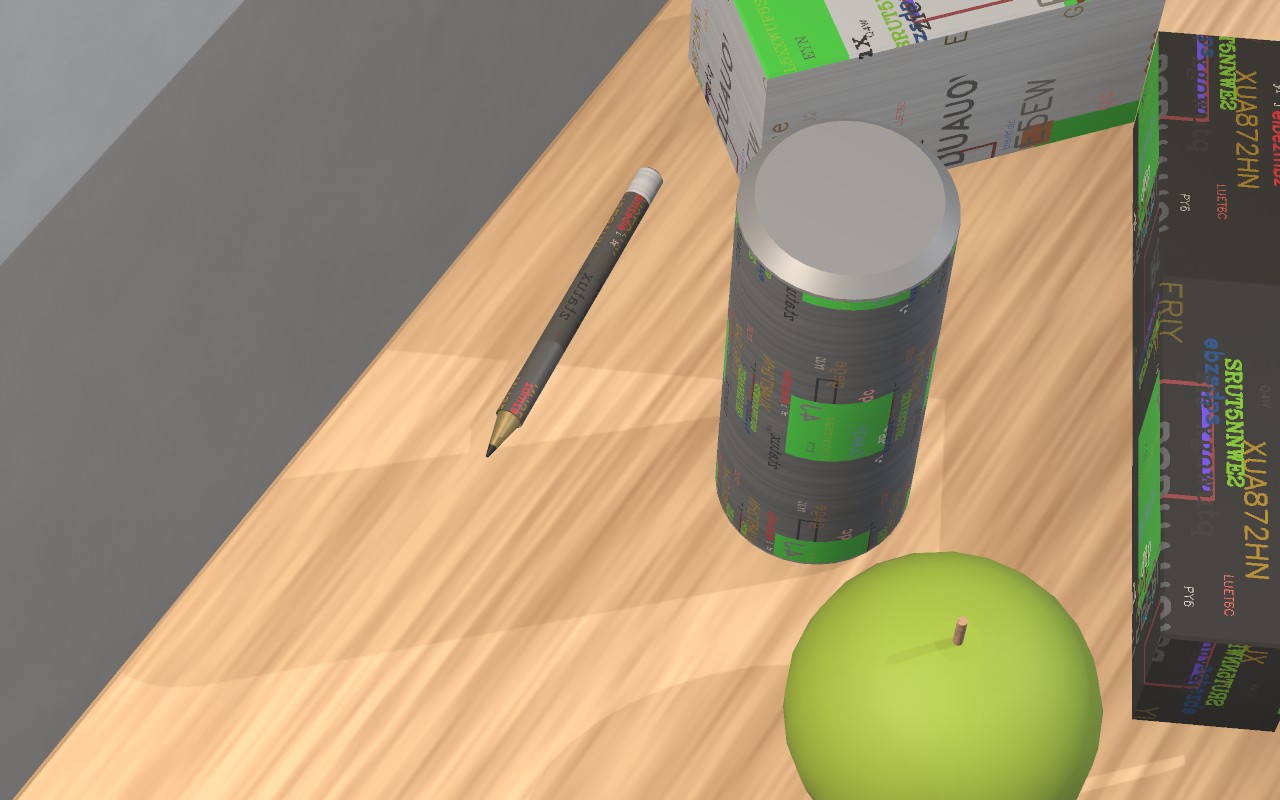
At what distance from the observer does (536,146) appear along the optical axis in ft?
5.462

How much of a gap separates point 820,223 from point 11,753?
2.760ft

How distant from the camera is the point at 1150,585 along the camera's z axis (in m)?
0.765

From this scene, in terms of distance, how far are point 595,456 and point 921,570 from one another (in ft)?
0.413

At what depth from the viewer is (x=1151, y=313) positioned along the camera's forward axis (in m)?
0.807

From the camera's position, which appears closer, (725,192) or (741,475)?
(741,475)

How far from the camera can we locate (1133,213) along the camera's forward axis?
0.863 m

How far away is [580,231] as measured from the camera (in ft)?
2.819

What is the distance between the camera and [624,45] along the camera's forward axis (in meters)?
1.711

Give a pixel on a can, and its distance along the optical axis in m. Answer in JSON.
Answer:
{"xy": [832, 335], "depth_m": 0.704}

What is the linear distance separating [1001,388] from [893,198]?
14.5 centimetres

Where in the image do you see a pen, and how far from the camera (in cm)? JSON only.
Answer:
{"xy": [574, 306], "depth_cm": 83.6}

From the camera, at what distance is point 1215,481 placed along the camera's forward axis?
76.3cm

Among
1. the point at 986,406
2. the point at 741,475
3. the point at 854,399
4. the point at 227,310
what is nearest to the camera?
the point at 854,399

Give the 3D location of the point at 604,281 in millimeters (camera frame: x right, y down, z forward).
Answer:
(-10, -34, 845)

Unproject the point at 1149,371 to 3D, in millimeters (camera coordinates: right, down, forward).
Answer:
(137, -8, 801)

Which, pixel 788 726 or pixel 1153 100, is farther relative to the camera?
pixel 1153 100

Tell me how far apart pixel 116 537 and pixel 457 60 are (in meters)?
0.297

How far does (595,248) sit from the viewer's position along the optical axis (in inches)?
33.35
